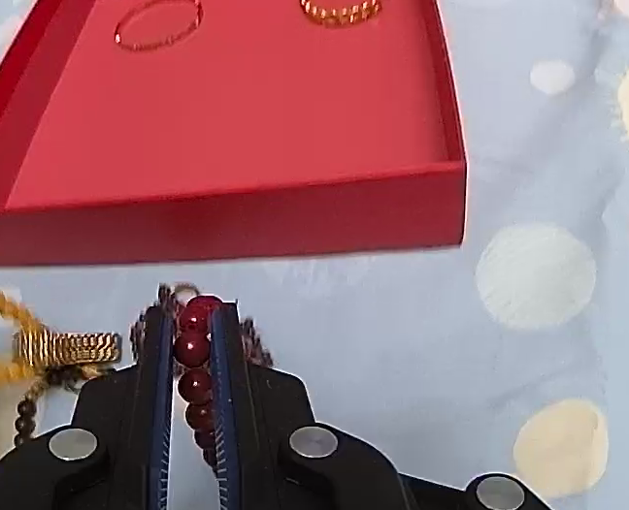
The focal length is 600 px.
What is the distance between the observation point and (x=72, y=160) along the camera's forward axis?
31.1 centimetres

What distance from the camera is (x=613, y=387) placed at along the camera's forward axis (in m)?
0.196

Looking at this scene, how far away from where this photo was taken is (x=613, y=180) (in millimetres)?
233

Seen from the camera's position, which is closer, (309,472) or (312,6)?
(309,472)

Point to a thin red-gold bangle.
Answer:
(158, 23)

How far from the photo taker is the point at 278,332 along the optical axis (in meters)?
0.237

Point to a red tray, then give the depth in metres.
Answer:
(209, 211), 0.226 metres

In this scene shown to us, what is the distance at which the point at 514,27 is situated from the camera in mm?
304

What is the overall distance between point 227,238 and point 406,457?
11.1 centimetres

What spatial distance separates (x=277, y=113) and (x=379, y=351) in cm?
13.9

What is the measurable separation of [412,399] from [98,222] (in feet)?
0.465

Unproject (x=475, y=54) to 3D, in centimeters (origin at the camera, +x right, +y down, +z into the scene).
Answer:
(8.8, -10.2, 29.9)

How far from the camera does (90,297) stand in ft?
0.859

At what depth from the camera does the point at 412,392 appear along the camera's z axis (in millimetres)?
214

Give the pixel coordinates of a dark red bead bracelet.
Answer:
(196, 371)

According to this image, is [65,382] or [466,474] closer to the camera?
[466,474]

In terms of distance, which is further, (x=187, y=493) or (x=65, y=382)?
(x=65, y=382)

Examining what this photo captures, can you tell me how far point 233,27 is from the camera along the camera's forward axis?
34.9 centimetres

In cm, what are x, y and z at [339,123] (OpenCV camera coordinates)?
(1.3, -6.3, 29.0)

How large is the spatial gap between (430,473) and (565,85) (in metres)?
0.193
